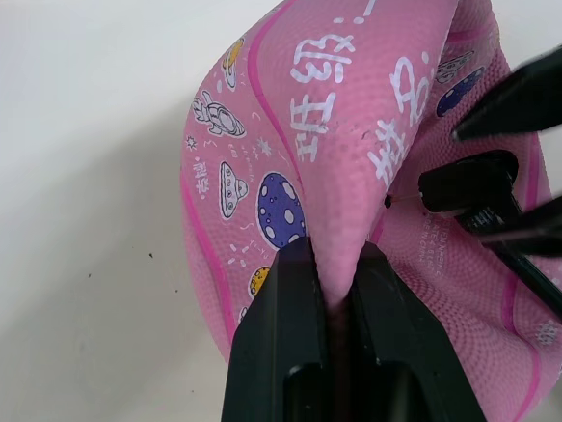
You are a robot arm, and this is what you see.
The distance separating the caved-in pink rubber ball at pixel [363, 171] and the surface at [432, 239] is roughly 114 mm.
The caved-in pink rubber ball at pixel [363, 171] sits 69 mm from the camera.
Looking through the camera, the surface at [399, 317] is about 64 mm away.
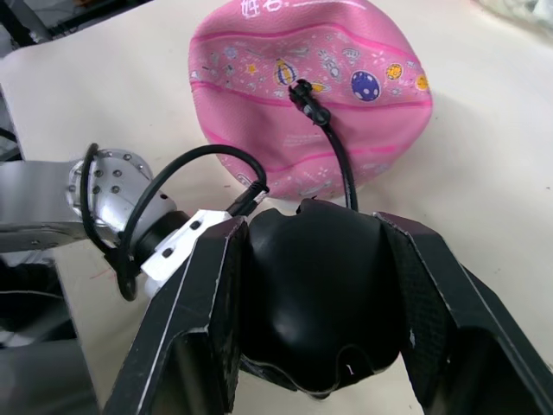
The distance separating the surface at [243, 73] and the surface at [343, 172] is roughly 118 mm.
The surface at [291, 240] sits 81 mm from the camera.
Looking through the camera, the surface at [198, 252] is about 72 mm away.
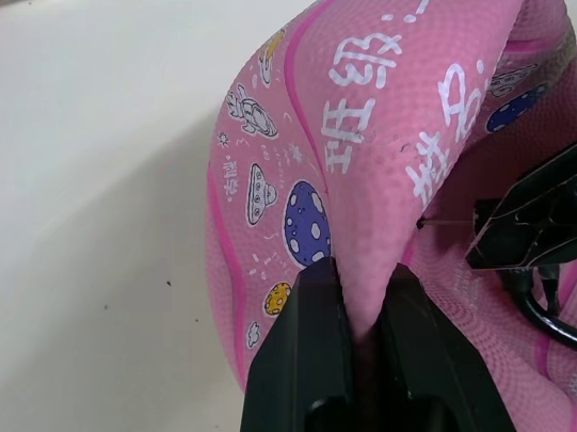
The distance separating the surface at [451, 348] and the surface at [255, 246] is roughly 83 mm.
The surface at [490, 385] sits 60 mm from the camera.
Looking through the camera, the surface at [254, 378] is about 63 mm away.
